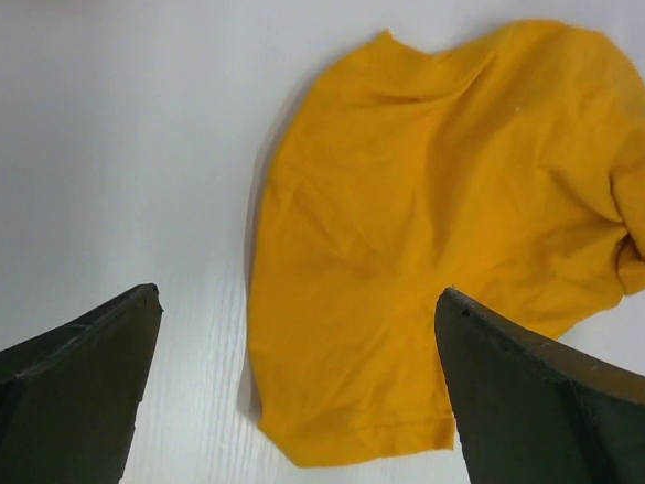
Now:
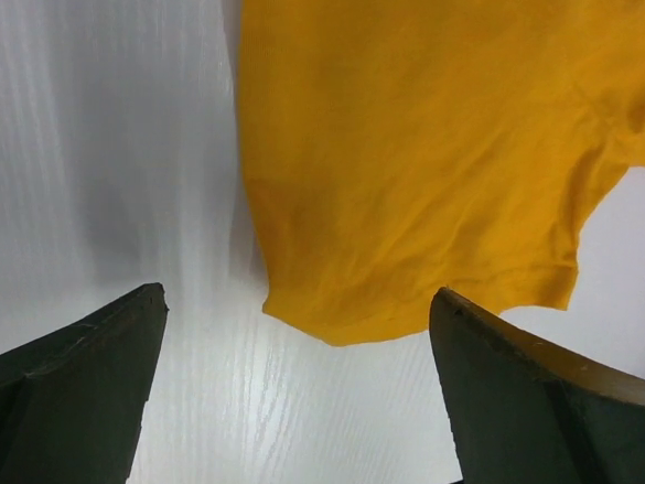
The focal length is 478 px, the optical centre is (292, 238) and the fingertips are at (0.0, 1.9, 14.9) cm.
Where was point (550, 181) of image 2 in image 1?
[422, 360]
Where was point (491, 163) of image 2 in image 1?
[383, 348]
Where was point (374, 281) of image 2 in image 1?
[323, 418]
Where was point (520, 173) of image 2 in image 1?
[403, 355]
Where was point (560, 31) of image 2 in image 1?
[404, 276]
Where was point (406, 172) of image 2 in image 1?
[336, 350]
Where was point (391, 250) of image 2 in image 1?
[332, 399]
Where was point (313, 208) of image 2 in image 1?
[286, 368]
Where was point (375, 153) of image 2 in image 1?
[317, 338]
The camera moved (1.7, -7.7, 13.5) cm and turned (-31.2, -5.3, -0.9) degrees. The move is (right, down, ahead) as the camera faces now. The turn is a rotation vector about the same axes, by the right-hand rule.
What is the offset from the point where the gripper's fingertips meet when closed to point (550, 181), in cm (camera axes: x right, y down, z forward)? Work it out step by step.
Same point in image 1: (422, 360)
Lens distortion: small
Corrected for the turn = (422, 360) rotated by (31.2, 5.3, 0.9) degrees = (474, 95)
Disparity in y = 95 - 181 = -86 px
Pixels from centre = 95 - 238 = -143 px
Depth = (focal length × move down - pixels from centre × move ahead) / disparity = (478 × (-7.7) - (-143) × 13.5) / (-86) = (-3680.6 - (-1930.5)) / (-86) = -1750.1 / (-86) = 20.3 cm
Right of the camera = (x - centre x) × depth / focal length = (550 - 292) × 20.3 / 478 = 11.0 cm
Down from the camera = (y - centre y) × depth / focal length = (181 - 238) × 20.3 / 478 = -2.4 cm
From the fingertips = (right, down, depth) - fingertips = (11.0, -2.4, 20.3) - (0.0, 1.9, 14.9) = (11.0, -4.3, 5.4) cm
Between the fingers? no
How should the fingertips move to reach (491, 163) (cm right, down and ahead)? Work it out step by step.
Same point in image 1: (383, 348)
Lens distortion: small
Corrected for the turn = (383, 348) rotated by (31.2, 5.3, 0.9) degrees = (434, 82)
Disparity in y = 82 - 163 = -81 px
Pixels from centre = 82 - 238 = -156 px
Depth = (focal length × move down - pixels from centre × move ahead) / disparity = (478 × (-7.7) - (-156) × 13.5) / (-81) = (-3680.6 - (-2106)) / (-81) = -1574.6 / (-81) = 19.4 cm
Right of the camera = (x - centre x) × depth / focal length = (491 - 292) × 19.4 / 478 = 8.1 cm
Down from the camera = (y - centre y) × depth / focal length = (163 - 238) × 19.4 / 478 = -3.0 cm
From the fingertips = (right, down, depth) - fingertips = (8.1, -3.0, 19.4) - (0.0, 1.9, 14.9) = (8.1, -4.9, 4.5) cm
Between the fingers? no
